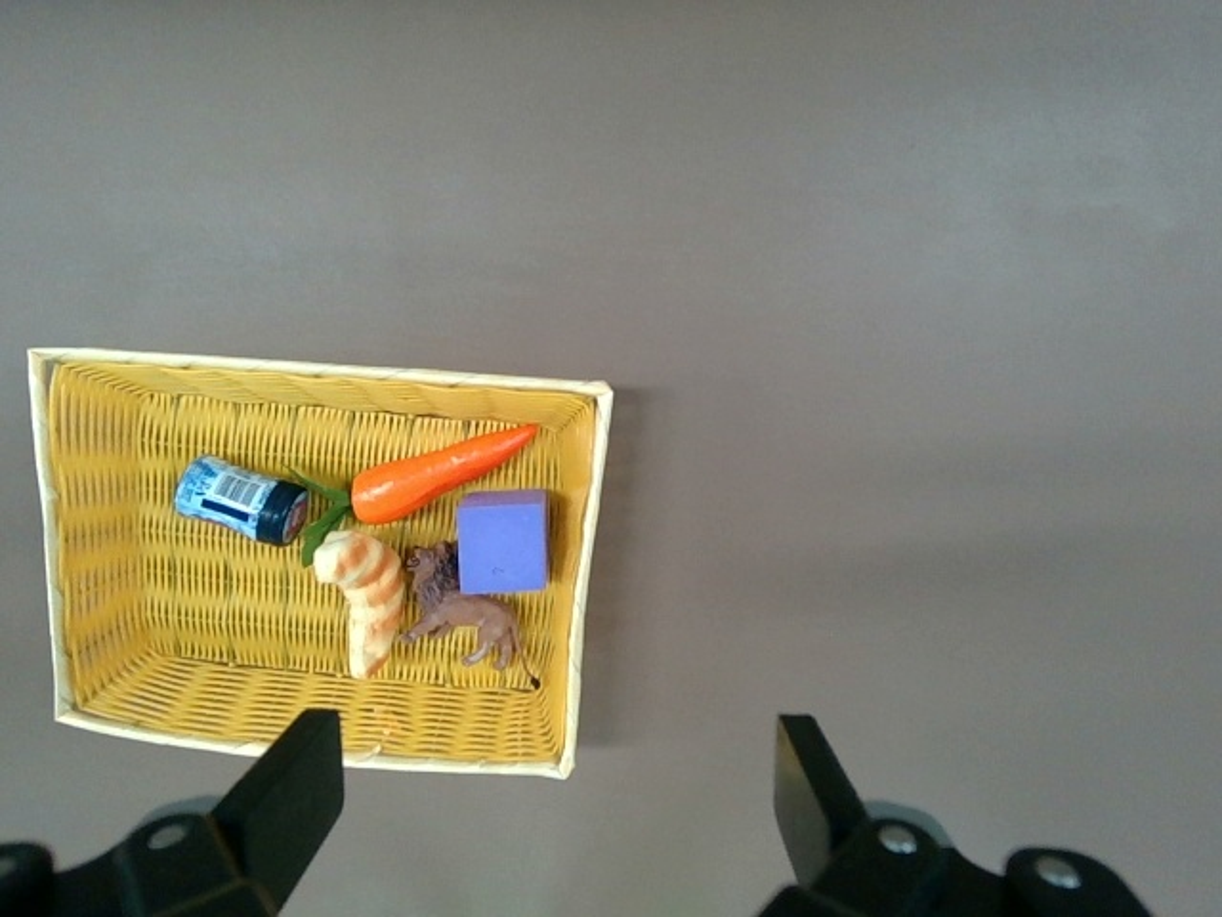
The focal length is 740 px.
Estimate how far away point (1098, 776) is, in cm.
60.4
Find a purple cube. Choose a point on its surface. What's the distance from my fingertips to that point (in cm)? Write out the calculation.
Where the fingertips would meet: pixel (567, 730), depth ~ 16.4 cm
Purple cube: pixel (503, 524), depth ~ 50.9 cm
Forward = object depth - fingertip depth = 50.9 - 16.4 = 34.5 cm
Right of the fingertips ~ -6.7 cm
Down from the fingertips ~ -1.7 cm
Straight-line distance = sqrt(forward**2 + right**2 + down**2) = sqrt(34.5**2 + (-6.7)**2 + (-1.7)**2) = 35.2 cm
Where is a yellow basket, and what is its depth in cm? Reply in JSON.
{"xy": [197, 635], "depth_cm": 59.0}
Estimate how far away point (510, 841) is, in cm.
62.3
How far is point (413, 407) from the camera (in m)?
0.537
